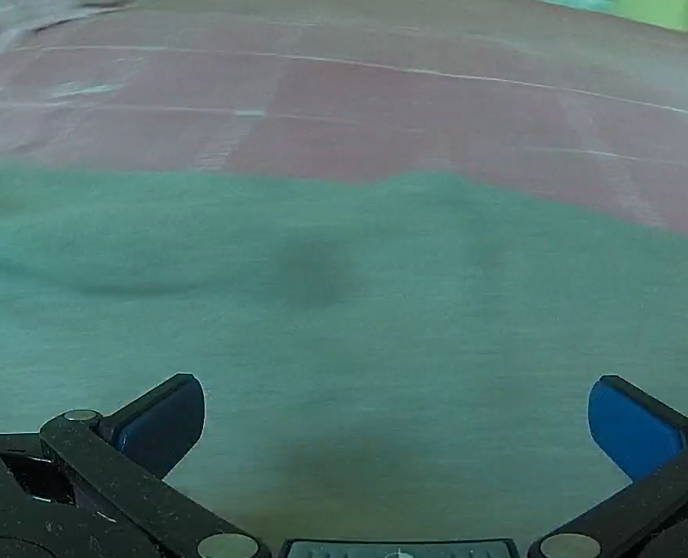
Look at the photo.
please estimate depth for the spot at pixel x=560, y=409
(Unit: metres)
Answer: 0.21 m
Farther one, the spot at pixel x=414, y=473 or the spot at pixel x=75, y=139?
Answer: the spot at pixel x=75, y=139
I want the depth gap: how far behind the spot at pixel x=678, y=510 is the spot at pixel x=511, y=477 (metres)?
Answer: 0.11 m
